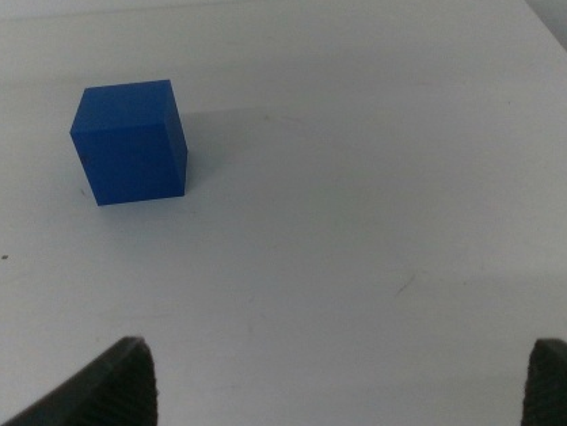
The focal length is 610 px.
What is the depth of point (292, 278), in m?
0.314
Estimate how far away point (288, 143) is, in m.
0.408
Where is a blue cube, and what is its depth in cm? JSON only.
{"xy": [129, 140], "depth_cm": 34.2}
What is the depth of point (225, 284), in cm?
31.4
